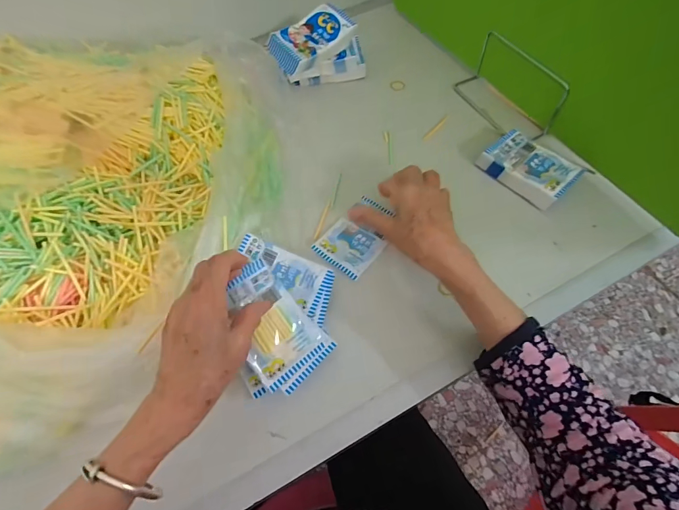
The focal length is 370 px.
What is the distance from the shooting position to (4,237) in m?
0.390

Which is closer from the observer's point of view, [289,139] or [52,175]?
[52,175]

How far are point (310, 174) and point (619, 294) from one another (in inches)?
36.19

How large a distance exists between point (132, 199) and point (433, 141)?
15.27 inches

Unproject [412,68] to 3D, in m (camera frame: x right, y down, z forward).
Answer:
(0.116, -0.295, 0.585)

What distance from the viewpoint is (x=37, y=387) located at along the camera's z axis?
0.316m

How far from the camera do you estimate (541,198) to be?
43.8cm

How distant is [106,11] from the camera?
1.769 feet

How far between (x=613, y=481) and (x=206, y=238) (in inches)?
15.73

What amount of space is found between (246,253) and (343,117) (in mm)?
272

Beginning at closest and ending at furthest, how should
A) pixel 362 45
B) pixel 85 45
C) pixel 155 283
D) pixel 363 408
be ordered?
pixel 363 408, pixel 155 283, pixel 85 45, pixel 362 45

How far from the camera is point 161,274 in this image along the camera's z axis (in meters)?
0.386

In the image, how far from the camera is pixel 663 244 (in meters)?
0.424

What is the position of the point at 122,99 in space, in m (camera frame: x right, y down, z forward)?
(-0.277, -0.198, 0.470)

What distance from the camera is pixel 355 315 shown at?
400 mm

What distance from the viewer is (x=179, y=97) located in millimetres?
481

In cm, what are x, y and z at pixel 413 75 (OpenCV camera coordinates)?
(11.6, -28.1, 57.7)

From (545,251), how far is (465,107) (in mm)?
243

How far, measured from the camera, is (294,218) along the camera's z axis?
459 mm

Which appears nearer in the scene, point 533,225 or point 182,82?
point 533,225

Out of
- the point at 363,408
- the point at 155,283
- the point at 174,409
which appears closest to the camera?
the point at 174,409

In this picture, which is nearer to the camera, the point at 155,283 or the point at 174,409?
the point at 174,409

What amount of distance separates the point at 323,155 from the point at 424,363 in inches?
11.97
